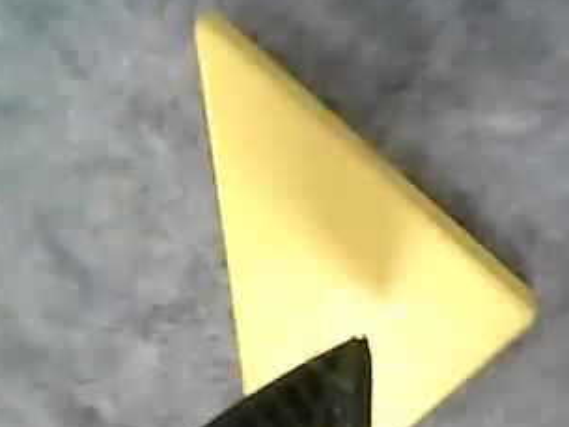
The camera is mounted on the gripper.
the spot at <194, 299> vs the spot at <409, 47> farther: The spot at <194, 299>.
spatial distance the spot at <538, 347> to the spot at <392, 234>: 3 cm.
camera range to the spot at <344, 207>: 13 cm.
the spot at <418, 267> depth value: 13 cm.
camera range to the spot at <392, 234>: 13 cm.
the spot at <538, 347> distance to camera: 14 cm.
